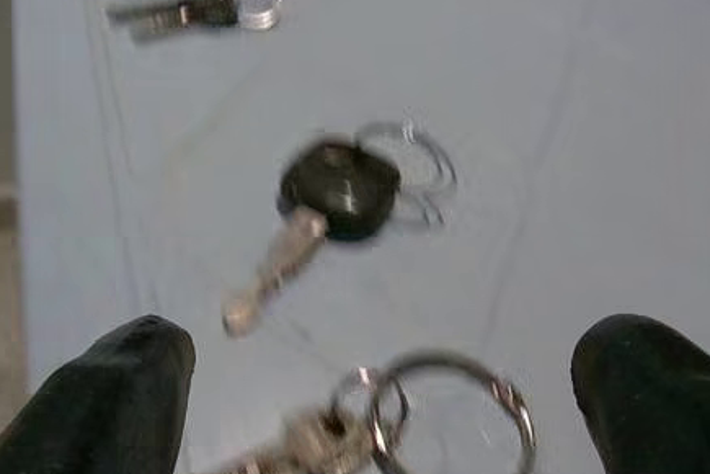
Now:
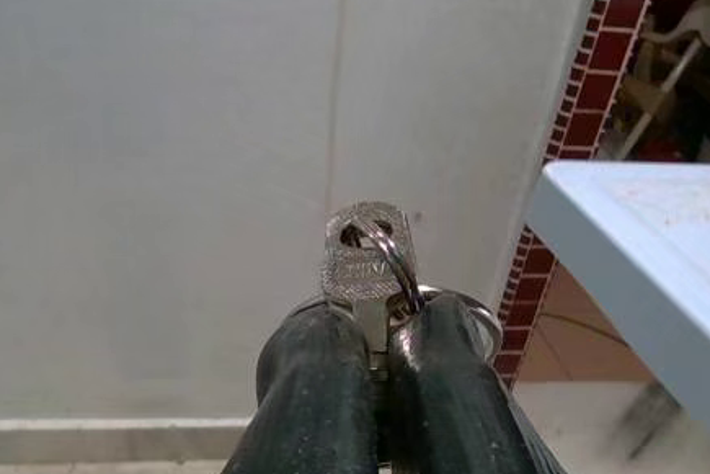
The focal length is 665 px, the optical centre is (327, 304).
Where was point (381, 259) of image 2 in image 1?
moved
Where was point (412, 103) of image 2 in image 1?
out of view
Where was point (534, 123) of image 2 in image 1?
out of view
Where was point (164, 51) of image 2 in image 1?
out of view
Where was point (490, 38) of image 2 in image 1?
out of view
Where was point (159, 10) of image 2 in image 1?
out of view
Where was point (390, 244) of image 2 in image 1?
moved
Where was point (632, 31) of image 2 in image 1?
out of view
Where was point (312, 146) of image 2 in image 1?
out of view
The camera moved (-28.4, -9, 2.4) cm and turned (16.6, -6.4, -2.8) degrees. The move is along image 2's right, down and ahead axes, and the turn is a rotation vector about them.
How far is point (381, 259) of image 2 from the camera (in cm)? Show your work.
In image 1: it moved, so can't triangulate
Depth by eye ≈ 9.4 cm
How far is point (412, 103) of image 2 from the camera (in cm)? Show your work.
In image 1: out of view, so can't triangulate
Depth by eye ≈ 86.8 cm
